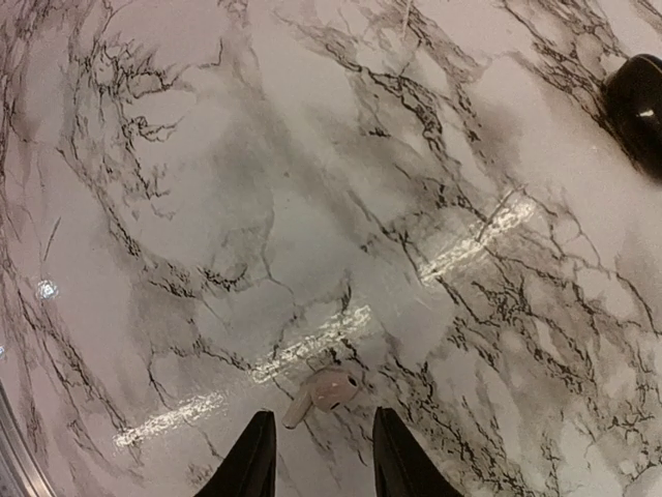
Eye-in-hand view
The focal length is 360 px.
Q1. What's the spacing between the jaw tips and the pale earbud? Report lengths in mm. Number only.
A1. 33

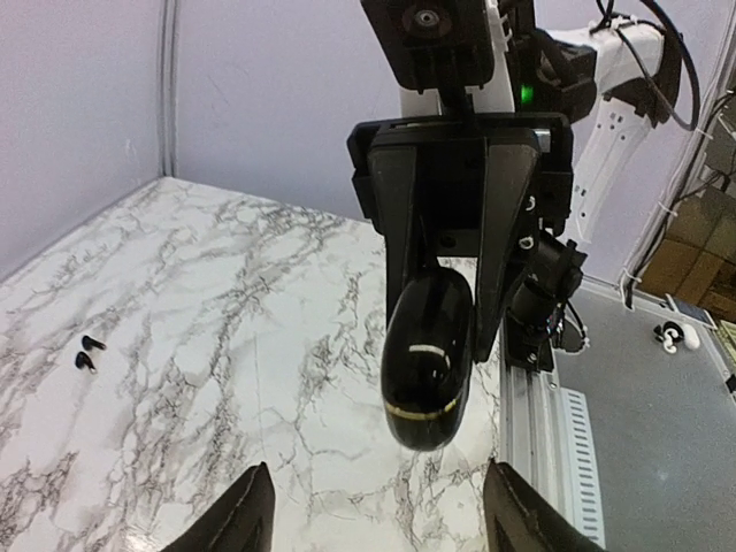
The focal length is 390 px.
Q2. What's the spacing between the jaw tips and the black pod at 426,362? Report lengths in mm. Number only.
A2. 36

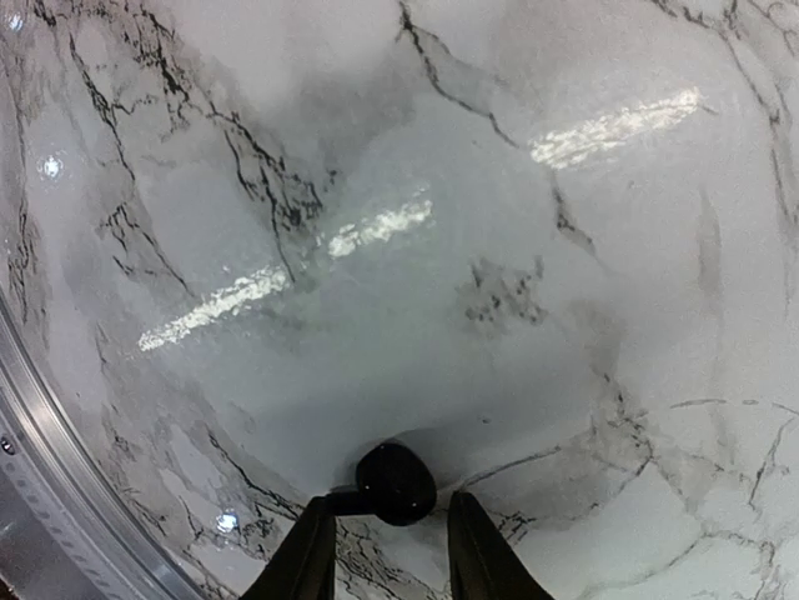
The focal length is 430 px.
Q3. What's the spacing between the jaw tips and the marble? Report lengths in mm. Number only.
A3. 68

